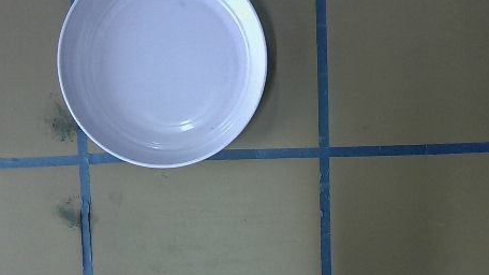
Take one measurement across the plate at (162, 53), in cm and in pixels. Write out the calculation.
Physical size ~ 19.7 cm
Opposite edges: (58, 60), (266, 60)
Size in the image = 266 - 58 = 208 px
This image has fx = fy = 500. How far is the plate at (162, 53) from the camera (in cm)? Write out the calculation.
Depth = focal length * physical size / size in the image = 500 * 19.7 / 208 = 47.4 cm
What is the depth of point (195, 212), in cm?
49.3
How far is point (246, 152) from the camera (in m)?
0.487
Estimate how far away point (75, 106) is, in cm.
47.1
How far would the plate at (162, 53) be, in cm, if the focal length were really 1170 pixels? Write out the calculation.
Depth = focal length * physical size / size in the image = 1170 * 19.7 / 208 = 110.8 cm
